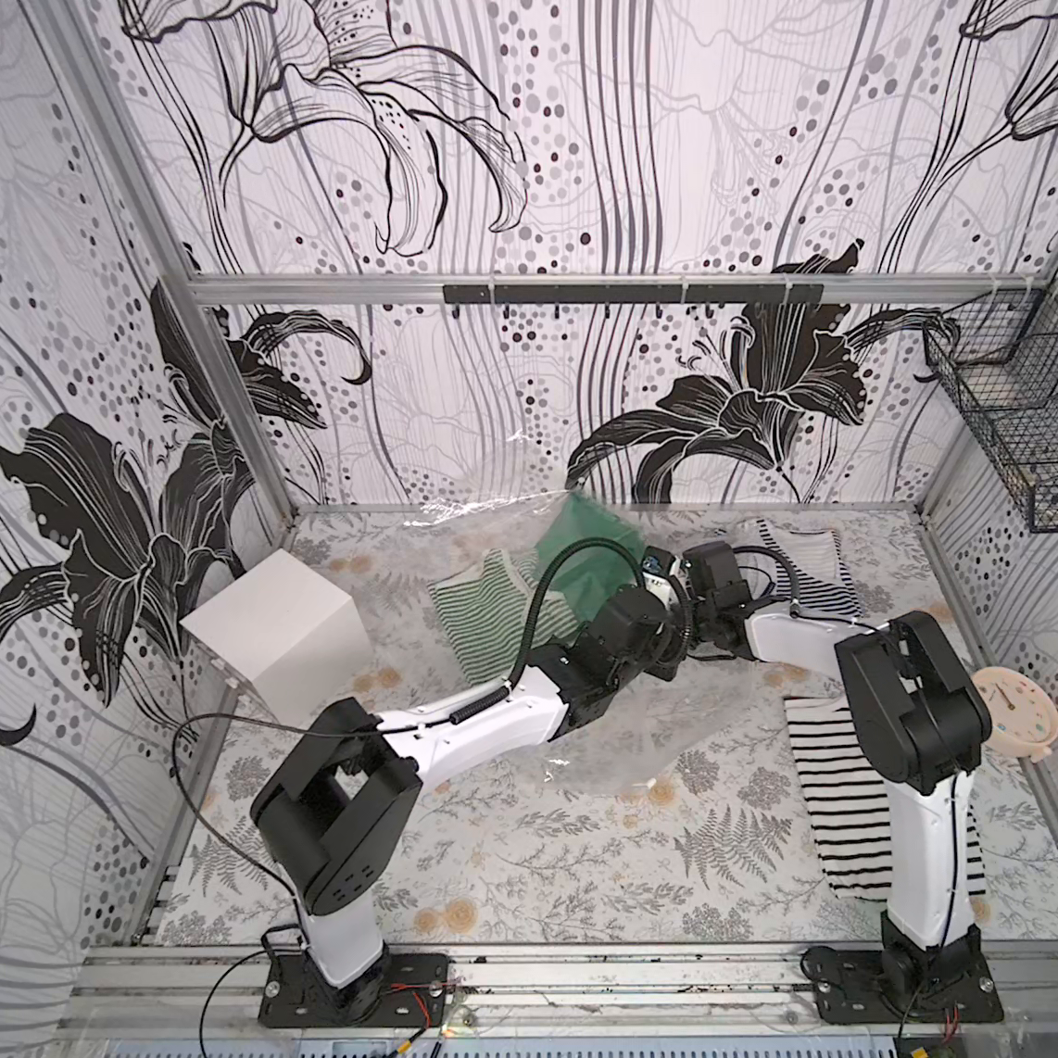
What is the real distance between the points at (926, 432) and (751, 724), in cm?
60.6
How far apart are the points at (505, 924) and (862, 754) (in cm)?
46.7
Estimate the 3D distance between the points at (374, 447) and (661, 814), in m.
0.76
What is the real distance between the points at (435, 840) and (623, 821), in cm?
24.0
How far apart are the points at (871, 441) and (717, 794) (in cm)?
67.4
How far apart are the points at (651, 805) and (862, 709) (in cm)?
39.2
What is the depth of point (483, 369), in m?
1.06
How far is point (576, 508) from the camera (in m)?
1.21
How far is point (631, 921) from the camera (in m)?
0.80
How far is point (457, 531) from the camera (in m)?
1.21
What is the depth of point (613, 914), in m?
0.81
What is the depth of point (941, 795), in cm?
57.9
